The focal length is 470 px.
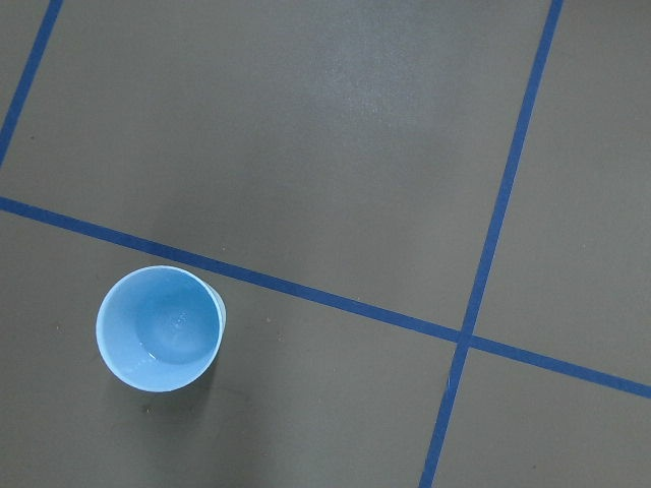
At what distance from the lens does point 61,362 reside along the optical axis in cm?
36.5

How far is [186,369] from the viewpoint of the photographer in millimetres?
323

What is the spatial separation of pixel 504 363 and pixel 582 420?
82 mm

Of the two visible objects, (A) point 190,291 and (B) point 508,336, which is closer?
(A) point 190,291

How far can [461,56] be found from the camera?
15.94 inches

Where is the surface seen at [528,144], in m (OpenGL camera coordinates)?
(0.175, 0.084, -0.404)

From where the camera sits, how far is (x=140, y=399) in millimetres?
367

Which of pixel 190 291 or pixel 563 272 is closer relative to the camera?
pixel 190 291

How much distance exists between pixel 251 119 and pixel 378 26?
136 millimetres

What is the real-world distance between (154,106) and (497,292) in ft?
1.06

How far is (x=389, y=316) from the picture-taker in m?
0.39

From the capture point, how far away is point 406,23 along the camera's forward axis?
40.3cm

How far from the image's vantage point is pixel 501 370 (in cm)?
38.9

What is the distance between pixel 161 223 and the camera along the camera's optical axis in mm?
377

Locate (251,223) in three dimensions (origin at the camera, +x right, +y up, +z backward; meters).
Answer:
(-0.060, 0.016, -0.383)

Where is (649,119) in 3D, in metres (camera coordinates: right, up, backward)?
(0.287, 0.109, -0.413)

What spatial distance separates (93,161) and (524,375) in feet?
1.29

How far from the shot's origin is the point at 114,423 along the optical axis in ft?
1.20

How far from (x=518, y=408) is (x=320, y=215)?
0.750 ft

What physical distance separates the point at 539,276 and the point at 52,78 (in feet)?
1.42

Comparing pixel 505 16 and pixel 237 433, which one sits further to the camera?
pixel 505 16
